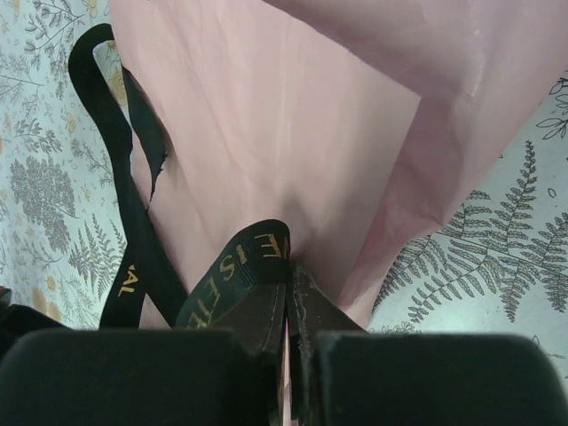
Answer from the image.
The spot at pixel (102,158) is how far from the camera in centimeters? Round it.
Answer: 34
which is nearer, the spot at pixel (540,58) or the spot at pixel (307,316)
Answer: spot at pixel (307,316)
Give the depth of the spot at pixel (469,311) relative to the camera. (in centimeters) Round it.
Answer: 18
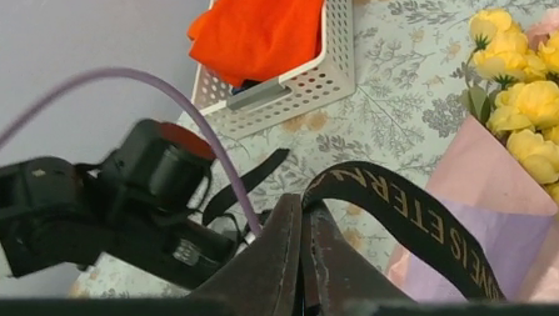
The spot at pixel (121,235) is how far from the camera in centimeters? Round it.
Answer: 42
which is nearer, the spot at pixel (173,201) or the spot at pixel (145,104)
Answer: spot at pixel (173,201)
Give the depth of the spot at pixel (342,246) relative to the camera. (in centimeters) Round it.
Answer: 10
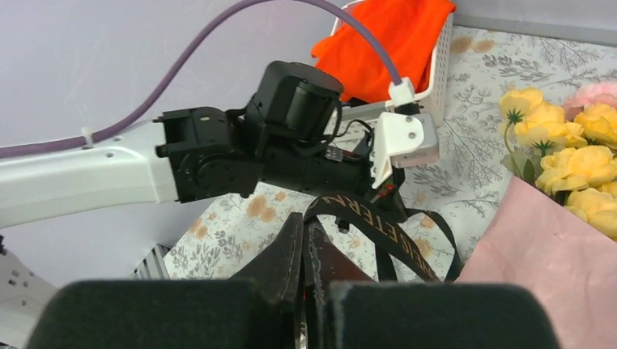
The spot at pixel (277,253) is how far from the camera in centimeters? Round it.
Answer: 10
which is nearer, the spot at pixel (389,162) or the spot at pixel (244,212)
Answer: spot at pixel (389,162)
Give the depth of the spot at pixel (230,210) relative to the camera. (in centimeters) Round it.
Answer: 69
